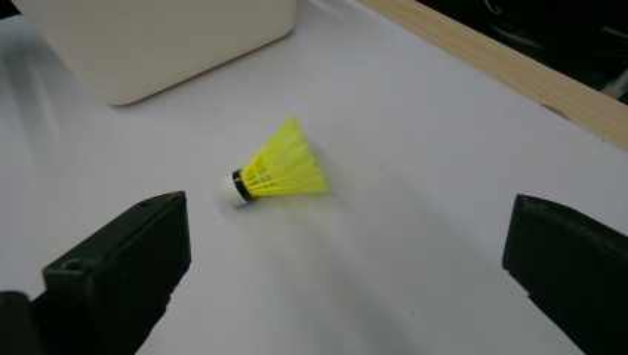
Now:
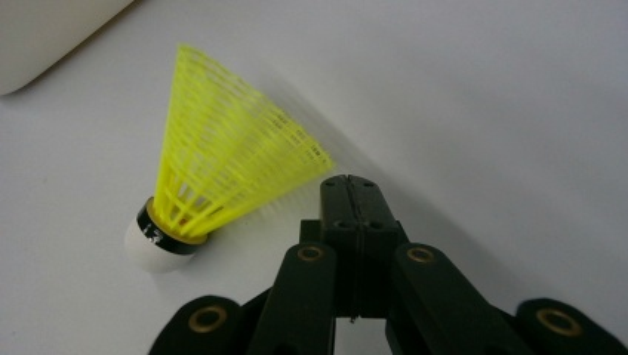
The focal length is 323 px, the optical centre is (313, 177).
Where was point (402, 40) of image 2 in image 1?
[346, 110]
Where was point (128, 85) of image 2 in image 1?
[198, 110]
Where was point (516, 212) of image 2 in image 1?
[386, 180]
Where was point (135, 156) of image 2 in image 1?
[202, 144]
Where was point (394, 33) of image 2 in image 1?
[343, 107]
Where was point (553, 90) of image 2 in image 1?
[406, 138]
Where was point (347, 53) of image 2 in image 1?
[320, 112]
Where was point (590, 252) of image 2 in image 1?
[411, 195]
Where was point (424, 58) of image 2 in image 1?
[355, 119]
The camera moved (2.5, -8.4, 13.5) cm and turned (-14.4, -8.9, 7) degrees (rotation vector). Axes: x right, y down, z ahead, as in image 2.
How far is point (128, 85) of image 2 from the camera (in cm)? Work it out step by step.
Match in image 1: (198, 110)
Lens distortion: small
Without the rotation = (198, 110) rotated by (14.4, 8.9, -7) degrees = (233, 37)
Disparity in x = 233 - 128 = 105 px
Pixels from centre = 233 - 313 = -80 px
Depth = (focal length * move right - pixels from centre * move ahead) / disparity = (323 * 2.5 - (-80) * 13.5) / 105 = (807.5 - (-1080)) / 105 = 1887.5 / 105 = 18.0 cm
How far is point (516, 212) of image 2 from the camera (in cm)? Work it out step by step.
Match in image 1: (386, 180)
Lens distortion: small
Without the rotation = (386, 180) rotated by (14.4, 8.9, -7) degrees = (439, 82)
Disparity in y = 82 - 212 = -130 px
Pixels from centre = 82 - 177 = -95 px
Depth = (focal length * move down - pixels from centre * move ahead) / disparity = (323 * (-8.4) - (-95) * 13.5) / (-130) = (-2713.2 - (-1282.5)) / (-130) = -1430.7 / (-130) = 11.0 cm
